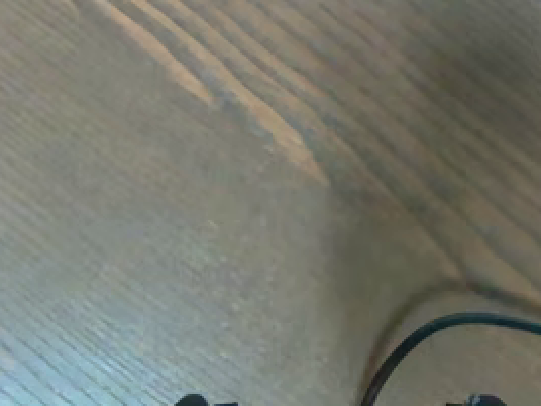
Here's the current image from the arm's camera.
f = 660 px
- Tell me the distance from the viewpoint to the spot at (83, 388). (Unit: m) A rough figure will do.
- 0.27m.
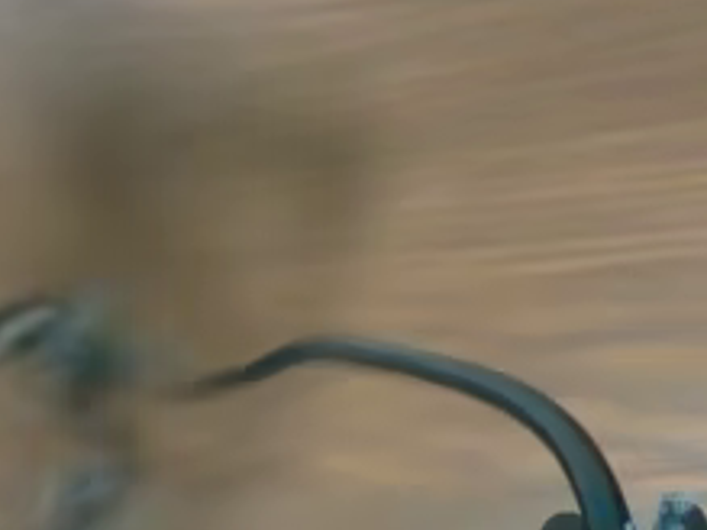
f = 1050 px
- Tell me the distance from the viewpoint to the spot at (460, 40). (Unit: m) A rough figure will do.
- 0.42m.
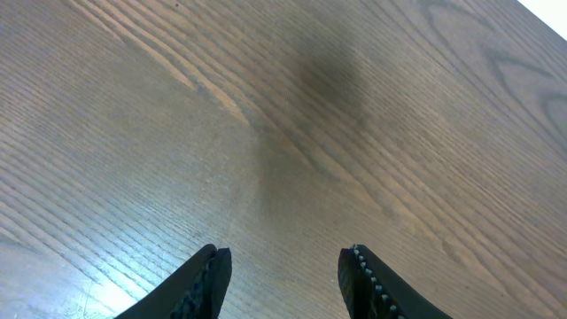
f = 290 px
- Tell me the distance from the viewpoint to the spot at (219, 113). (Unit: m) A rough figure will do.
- 0.27m.
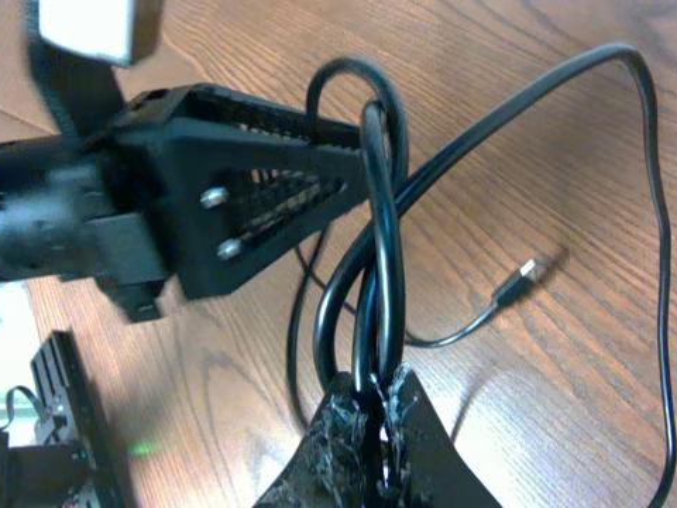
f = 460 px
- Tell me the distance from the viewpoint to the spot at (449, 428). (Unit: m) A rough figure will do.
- 0.32m.
